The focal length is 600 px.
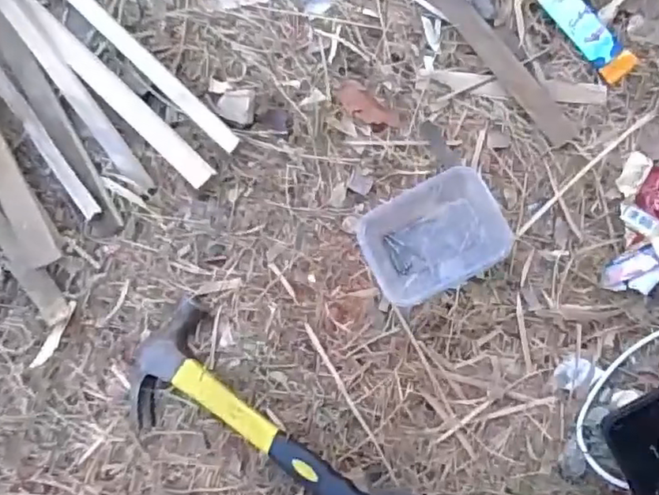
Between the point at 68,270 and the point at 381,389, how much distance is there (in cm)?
26.7

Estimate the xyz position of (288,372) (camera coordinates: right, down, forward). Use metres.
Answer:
(-0.028, 0.099, 0.491)

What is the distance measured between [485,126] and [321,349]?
0.238 m

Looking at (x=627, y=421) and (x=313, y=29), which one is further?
(x=313, y=29)

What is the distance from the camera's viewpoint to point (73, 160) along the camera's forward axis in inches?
20.82

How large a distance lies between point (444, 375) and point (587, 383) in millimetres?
120

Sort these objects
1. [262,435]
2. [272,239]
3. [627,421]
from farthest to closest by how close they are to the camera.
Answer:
[272,239]
[262,435]
[627,421]

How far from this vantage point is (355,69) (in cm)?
52.3

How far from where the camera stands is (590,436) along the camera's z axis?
46.4 cm

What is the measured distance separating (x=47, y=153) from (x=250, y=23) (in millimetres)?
198

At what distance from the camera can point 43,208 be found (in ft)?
1.732

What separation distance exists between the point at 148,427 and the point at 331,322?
0.158 meters

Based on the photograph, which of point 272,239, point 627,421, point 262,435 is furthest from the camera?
point 272,239

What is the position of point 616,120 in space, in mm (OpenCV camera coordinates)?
(257, -113, 495)

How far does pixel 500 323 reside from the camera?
0.492 metres

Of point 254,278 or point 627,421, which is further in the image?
point 254,278

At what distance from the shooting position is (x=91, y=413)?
50.4 centimetres

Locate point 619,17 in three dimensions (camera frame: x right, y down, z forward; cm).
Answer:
(26.5, -20.9, 50.2)

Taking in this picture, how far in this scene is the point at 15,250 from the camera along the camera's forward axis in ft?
1.721

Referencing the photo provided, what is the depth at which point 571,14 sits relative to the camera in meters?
0.500

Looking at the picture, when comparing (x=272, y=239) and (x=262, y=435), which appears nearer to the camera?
(x=262, y=435)

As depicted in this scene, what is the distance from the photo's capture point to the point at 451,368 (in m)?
0.487

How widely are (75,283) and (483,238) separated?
33.2 cm
